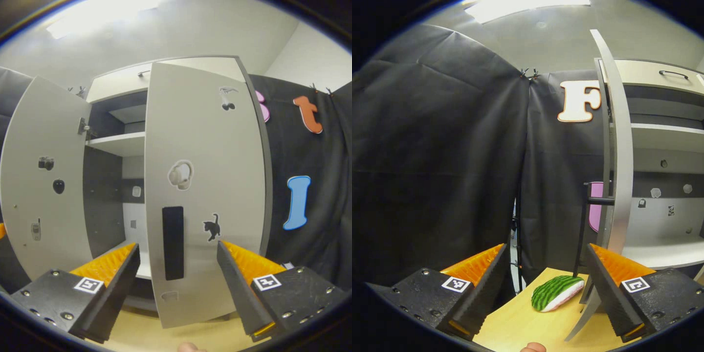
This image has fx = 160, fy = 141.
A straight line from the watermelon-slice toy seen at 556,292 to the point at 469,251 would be 39cm long.
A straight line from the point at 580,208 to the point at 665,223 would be 40cm long.
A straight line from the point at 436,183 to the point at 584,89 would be 77cm long.
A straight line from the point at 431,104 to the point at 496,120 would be 27cm long.
